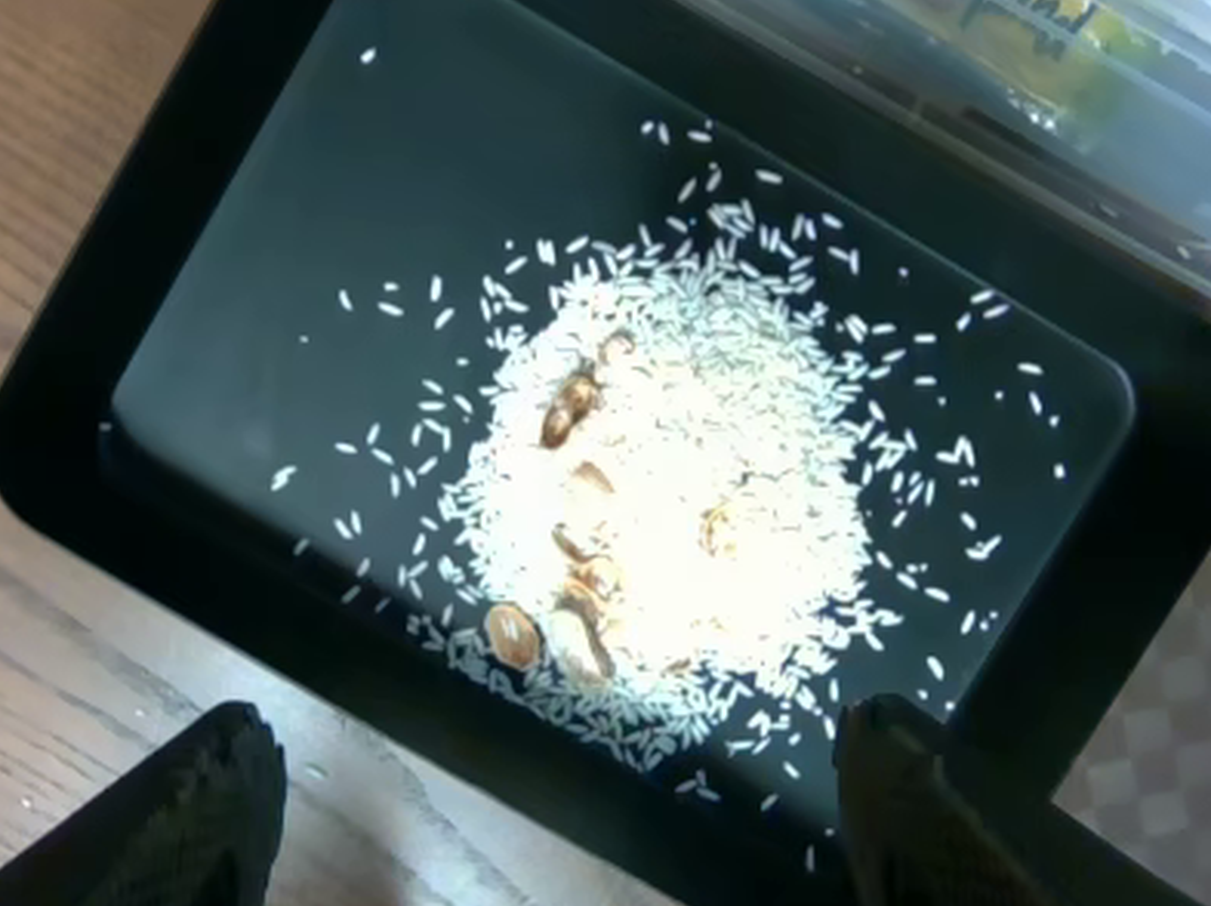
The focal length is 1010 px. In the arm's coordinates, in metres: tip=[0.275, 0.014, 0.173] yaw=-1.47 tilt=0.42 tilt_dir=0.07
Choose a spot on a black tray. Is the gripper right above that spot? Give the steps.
Black tray: at (140, 445)
Spot straight below the gripper: (533, 498)
Error right in the image ≈ -0.109 m
Error up in the image ≈ 0.013 m
Image right, in the arm's axes = (cos(yaw), sin(yaw)) = (cos(-1.47), sin(-1.47)) = (0.101, -0.995)
Image up, in the arm's axes = (-sin(yaw), cos(yaw)) = (0.995, 0.101)
Move = error right × image right + error up × image up = -0.109 × (0.101, -0.995) + 0.013 × (0.995, 0.101) = (0.002, 0.110) m
New position = tip + move = (0.275, 0.014) + (0.002, 0.110) = (0.277, 0.124) m
Length of the move = √(0.002² + 0.110²) = 0.110 m
Lined up (within 0.02 m)? 0.110 ≥ 0.02, so no
